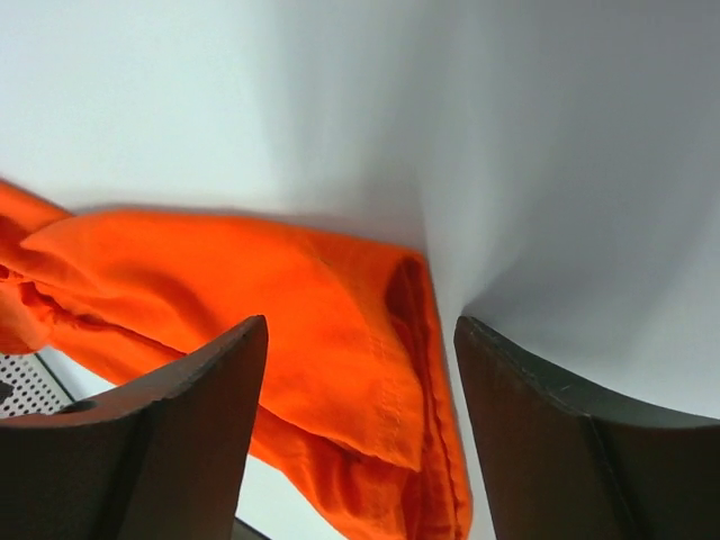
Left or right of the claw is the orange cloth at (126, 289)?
left
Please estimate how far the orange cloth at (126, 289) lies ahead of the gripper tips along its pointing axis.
roughly 0.058 meters
